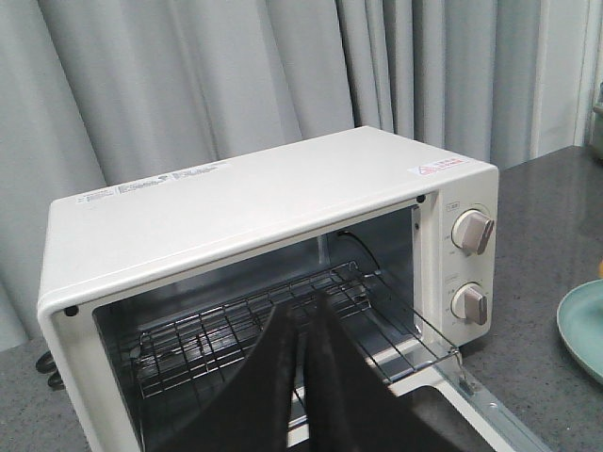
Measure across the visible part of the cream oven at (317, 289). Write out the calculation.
Physical span ≈ 35.5 cm
Edge pixels: (40, 289), (492, 289)
Span in the image = 492 − 40 = 452 px
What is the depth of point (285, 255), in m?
0.55
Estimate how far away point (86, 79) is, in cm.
55.2
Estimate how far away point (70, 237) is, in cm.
35.5
